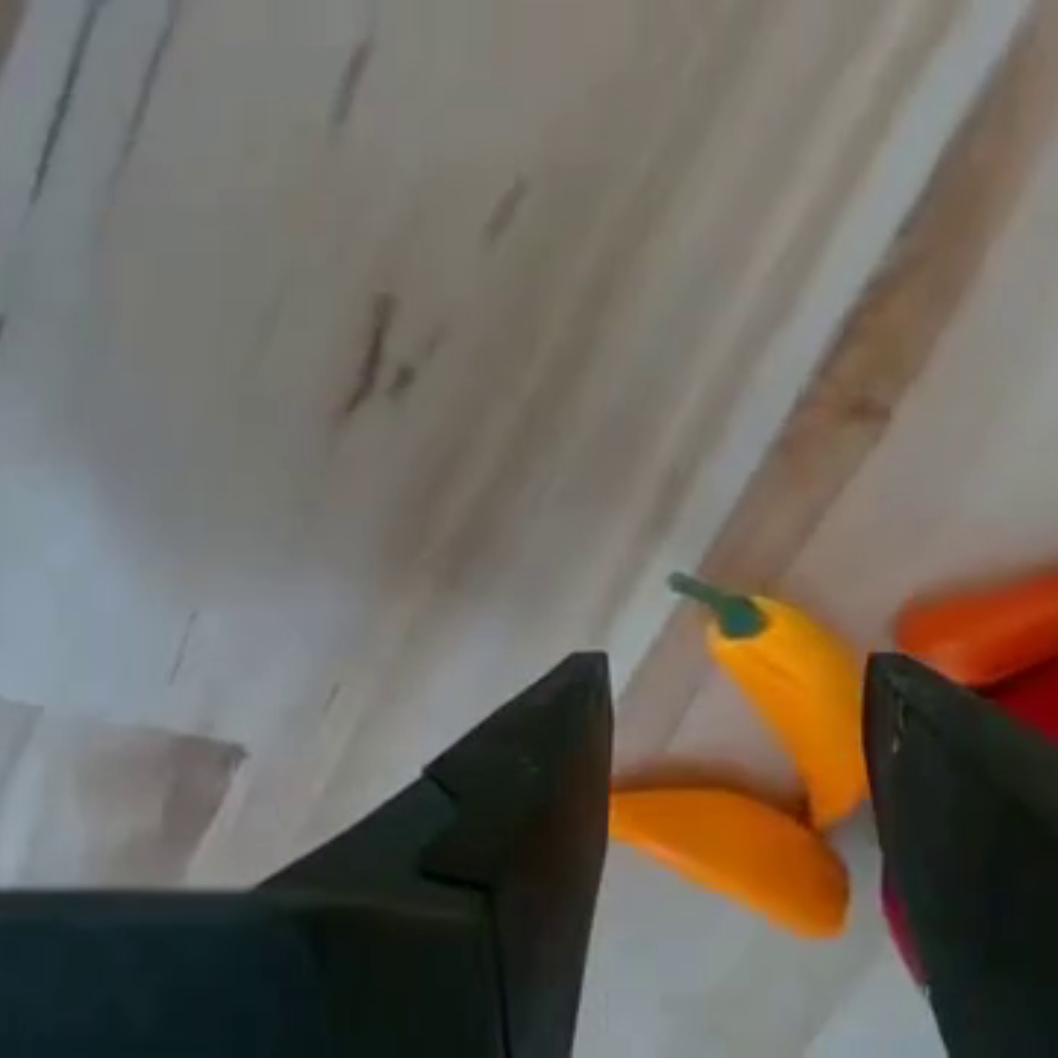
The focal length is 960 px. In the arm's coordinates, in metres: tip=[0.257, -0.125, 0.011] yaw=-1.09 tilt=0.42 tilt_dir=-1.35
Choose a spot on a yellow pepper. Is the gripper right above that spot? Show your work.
Yellow pepper: pixel (794, 700)
Spot straight below the gripper: (666, 607)
Error right in the picture ~ 0.014 m
Error up in the picture ~ -0.012 m
Picture right, in the arm's axes = (cos(yaw), sin(yaw)) = (cos(-1.09), sin(-1.09)) = (0.462, -0.887)
Picture up, in the arm's axes = (-sin(yaw), cos(yaw)) = (0.887, 0.462)
Move = error right * picture right + error up * picture up = 0.014 * (0.462, -0.887) + (-0.012) * (0.887, 0.462) = (-0.004, -0.018) m
Target = tip + move = (0.257, -0.125) + (-0.004, -0.018) = (0.253, -0.143) m
Length of the move = sqrt((-0.004)**2 + (-0.018)**2) = 0.018 m
Lined up (within 0.02 m)? 0.018 < 0.02, so yes
